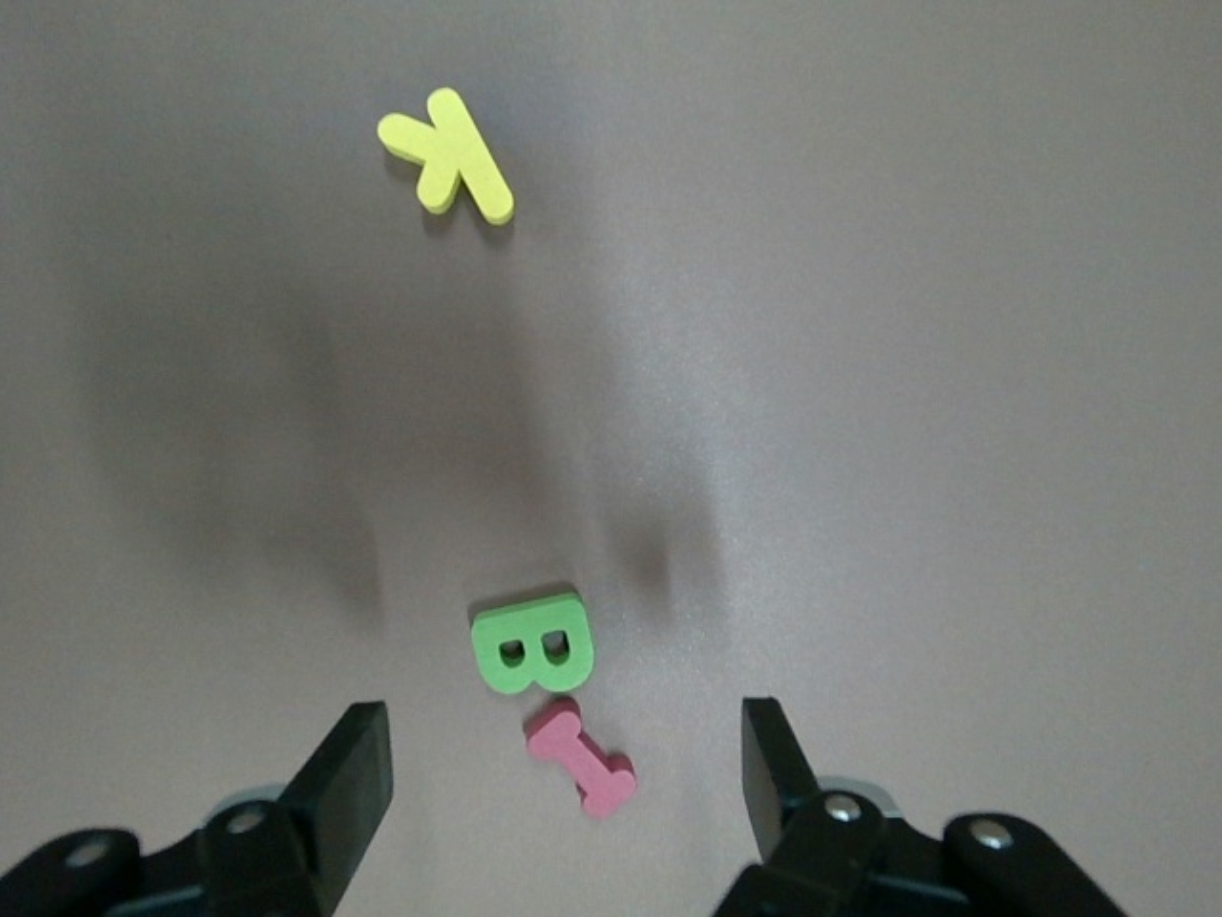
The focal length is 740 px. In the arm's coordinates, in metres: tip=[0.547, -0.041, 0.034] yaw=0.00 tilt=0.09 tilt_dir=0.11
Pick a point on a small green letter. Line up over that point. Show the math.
Small green letter: at (531, 640)
Going straight down, the gripper lands at: (562, 672)
Gap right in the image ≈ -0.008 m
Gap up in the image ≈ 0.009 m
Image right, in the arm's axes = (cos(yaw), sin(yaw)) = (cos(0.00), sin(0.00)) = (1.000, 0.000)
Image up, in the arm's axes = (-sin(yaw), cos(yaw)) = (0.000, 1.000)
Move = gap right × image right + gap up × image up = -0.008 × (1.000, 0.000) + 0.009 × (0.000, 1.000) = (-0.008, 0.009) m
Target = tip + move = (0.547, -0.041) + (-0.008, 0.009) = (0.539, -0.032) m
Distance to move = √((-0.008)² + 0.009²) = 0.012 m
Lined up before moving (within 0.02 m)? 0.012 < 0.02, so yes
